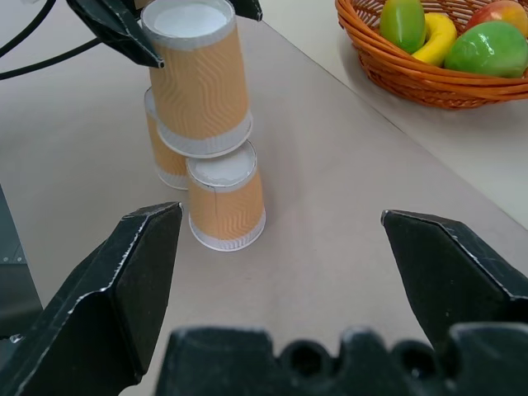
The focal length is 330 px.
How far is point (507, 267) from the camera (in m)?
0.06
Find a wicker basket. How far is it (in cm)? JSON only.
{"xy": [426, 84], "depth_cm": 33.0}
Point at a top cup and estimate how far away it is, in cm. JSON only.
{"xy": [199, 90], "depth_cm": 18.5}
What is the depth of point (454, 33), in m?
0.41
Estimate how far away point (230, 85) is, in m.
0.19
